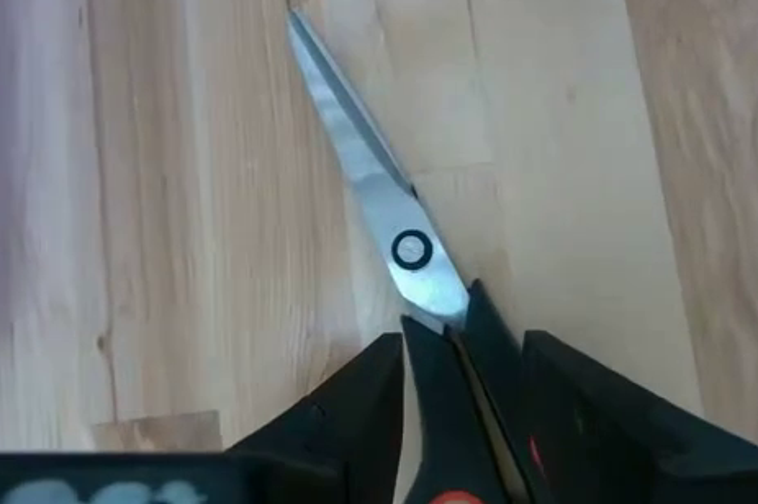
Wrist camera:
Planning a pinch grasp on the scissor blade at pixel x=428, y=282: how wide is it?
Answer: Around 14 mm.
